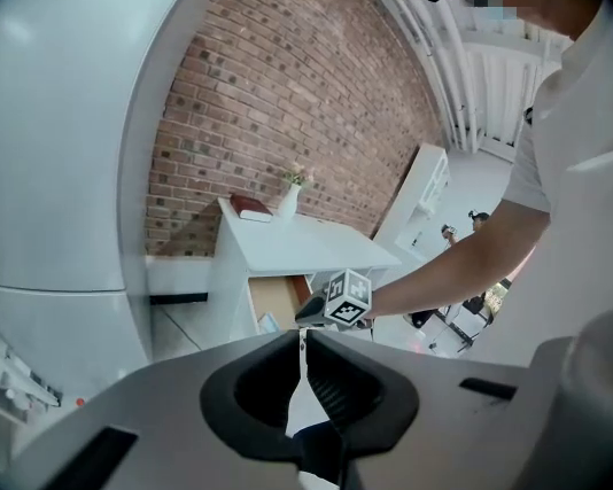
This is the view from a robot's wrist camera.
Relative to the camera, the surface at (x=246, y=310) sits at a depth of 62.4 centimeters.
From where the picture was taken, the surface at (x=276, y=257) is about 66.4 centimeters away.
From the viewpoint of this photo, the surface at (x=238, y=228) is 72.4 centimeters away.
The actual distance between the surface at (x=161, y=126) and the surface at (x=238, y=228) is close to 65.2 centimeters.
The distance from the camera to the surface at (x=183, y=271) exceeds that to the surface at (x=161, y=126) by 42.8 centimeters.
